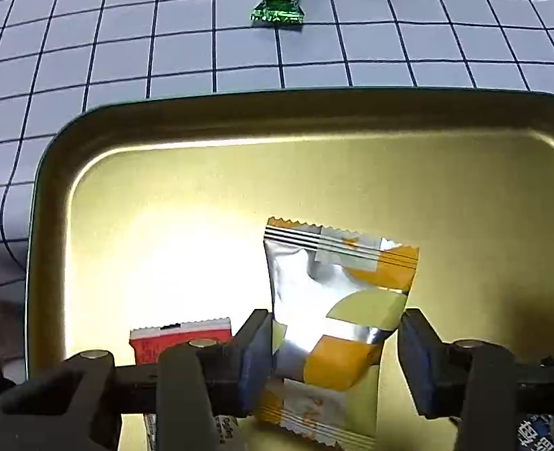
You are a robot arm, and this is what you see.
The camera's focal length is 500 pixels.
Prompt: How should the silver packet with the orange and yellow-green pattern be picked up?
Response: Grip it gently around the middle so the wrapper doesn't burst and the contents don't get crushed.

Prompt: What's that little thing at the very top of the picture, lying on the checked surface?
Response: It's a small item in a shiny green foil wrapper, probably a candy.

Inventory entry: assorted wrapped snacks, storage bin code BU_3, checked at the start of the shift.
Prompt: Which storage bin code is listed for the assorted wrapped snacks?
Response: BU_3

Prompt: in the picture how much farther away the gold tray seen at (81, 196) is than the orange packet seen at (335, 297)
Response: The gold tray seen at (81, 196) is 9.0 cm farther back.

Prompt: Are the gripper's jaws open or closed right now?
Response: The jaws are open, with a wide gap between them.

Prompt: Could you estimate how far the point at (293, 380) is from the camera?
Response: Close to 14.5 cm.

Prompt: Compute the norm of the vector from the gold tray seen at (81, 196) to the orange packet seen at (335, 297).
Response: Around 15.1 cm, point to point.

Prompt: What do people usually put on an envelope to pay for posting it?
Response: A postage stamp

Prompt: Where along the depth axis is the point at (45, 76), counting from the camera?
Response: Depth: 28.9 cm.

